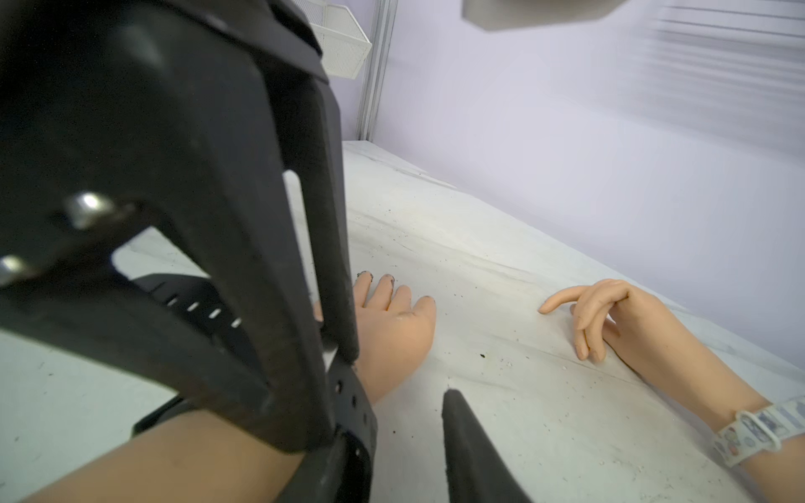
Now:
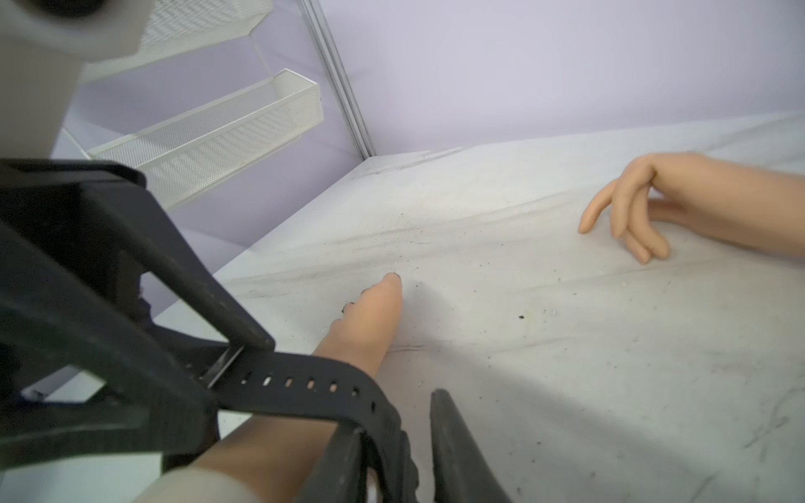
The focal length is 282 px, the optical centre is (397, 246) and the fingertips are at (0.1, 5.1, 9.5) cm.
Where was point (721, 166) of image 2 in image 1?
[672, 318]
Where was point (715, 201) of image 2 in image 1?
[658, 339]
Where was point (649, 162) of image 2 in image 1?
[626, 287]
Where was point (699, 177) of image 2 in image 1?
[655, 317]
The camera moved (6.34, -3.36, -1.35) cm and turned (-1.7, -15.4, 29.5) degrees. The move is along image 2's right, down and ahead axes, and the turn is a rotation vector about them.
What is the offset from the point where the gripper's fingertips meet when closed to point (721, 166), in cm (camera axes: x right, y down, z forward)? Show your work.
In image 1: (672, 318)
Lens distortion: small
Corrected for the turn = (672, 318) rotated by (1.7, 15.4, -29.5) degrees = (875, 108)
Parallax in x = 875 - 721 = 154 px
Pixels from centre = 875 - 397 = 478 px
Depth = (focal length * move right - pixels from centre * move ahead) / parallax = (282 * 6.34 - 478 * (-1.35)) / 154 = (1787.88 - (-645.3)) / 154 = 2433.18 / 154 = 15.8 cm
Right of the camera: about 18.2 cm
Down from the camera: about -4.2 cm
From the fingertips = (right, down, depth) - fingertips = (18.2, -4.2, 15.8) - (0.1, 5.1, 9.5) = (18.1, -9.3, 6.3) cm
Would the fingertips close on that exact spot? no
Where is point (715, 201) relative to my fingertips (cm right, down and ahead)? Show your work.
In image 1: (658, 339)
Lens distortion: small
Corrected for the turn = (658, 339) rotated by (1.7, 15.4, -29.5) degrees = (867, 145)
Parallax in x = 867 - 715 = 152 px
Pixels from centre = 867 - 397 = 470 px
Depth = (focal length * move right - pixels from centre * move ahead) / parallax = (282 * 6.34 - 470 * (-1.35)) / 152 = (1787.88 - (-634.5)) / 152 = 2422.38 / 152 = 15.9 cm
Right of the camera: about 18.0 cm
Down from the camera: about -2.3 cm
From the fingertips = (right, down, depth) - fingertips = (18.0, -2.3, 15.9) - (0.1, 5.1, 9.5) = (17.9, -7.4, 6.4) cm
Would the fingertips close on that exact spot? no
